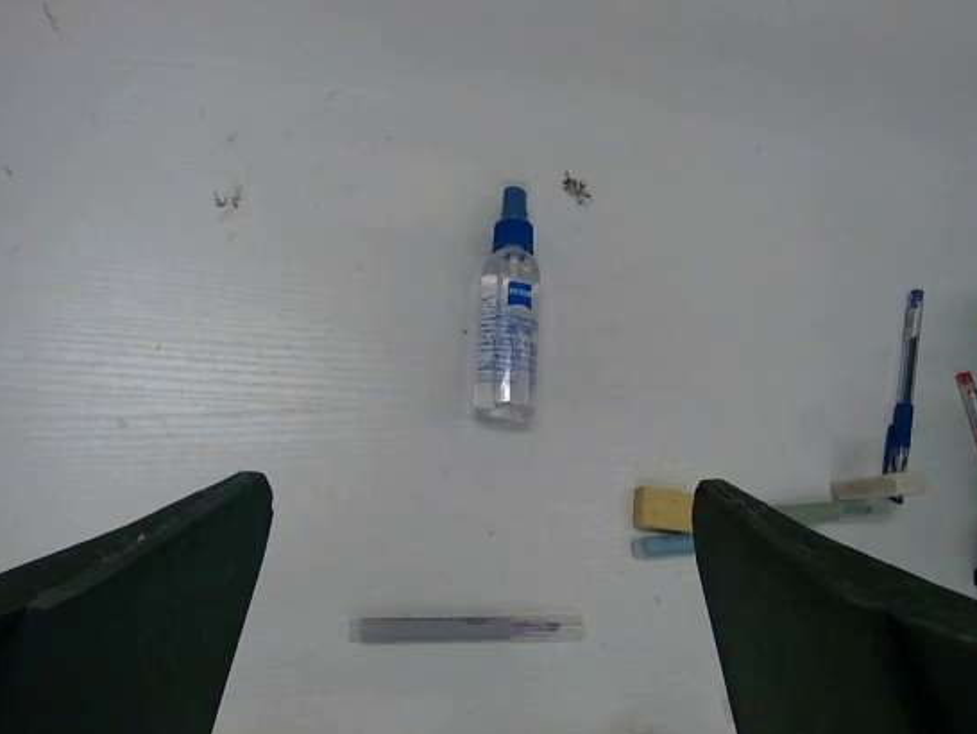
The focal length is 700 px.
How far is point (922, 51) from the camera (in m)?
0.525
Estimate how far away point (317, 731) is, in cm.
32.8
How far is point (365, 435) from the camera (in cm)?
36.2
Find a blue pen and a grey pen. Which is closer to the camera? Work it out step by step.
Blue pen: at (904, 382), depth ≈ 45.5 cm
Grey pen: at (466, 631), depth ≈ 35.2 cm
Compare the depths: 35.2 < 45.5
Closer: grey pen
